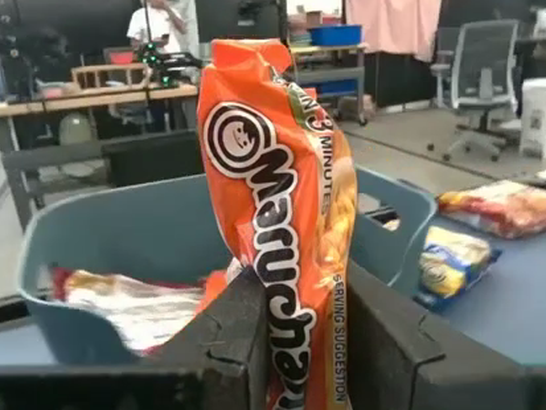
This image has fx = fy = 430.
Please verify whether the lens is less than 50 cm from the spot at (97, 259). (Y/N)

Y

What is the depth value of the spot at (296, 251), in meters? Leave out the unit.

0.081

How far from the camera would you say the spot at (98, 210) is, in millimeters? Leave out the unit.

362

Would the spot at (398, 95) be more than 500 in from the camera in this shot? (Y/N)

N

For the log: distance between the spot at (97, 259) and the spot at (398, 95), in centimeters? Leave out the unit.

573.6

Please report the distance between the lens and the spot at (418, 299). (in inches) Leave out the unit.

15.6

